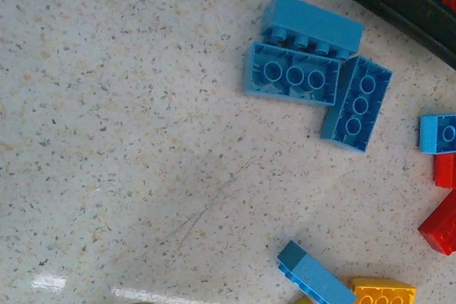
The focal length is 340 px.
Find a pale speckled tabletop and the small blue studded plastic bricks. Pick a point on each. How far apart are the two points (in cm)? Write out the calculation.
Pale speckled tabletop: pixel (126, 119), depth ≈ 22.6 cm
Small blue studded plastic bricks: pixel (310, 61), depth ≈ 24.1 cm
Offset across the image ≈ 13.1 cm
Depth offset = 24.1 - 22.6 = 1.5 cm
Straight-line distance = √(offset across the image² + depth offset²) = √(13.1² + 1.5²) = 13.2 cm
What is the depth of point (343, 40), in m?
0.230
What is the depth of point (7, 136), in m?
0.208
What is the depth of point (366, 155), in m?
0.288
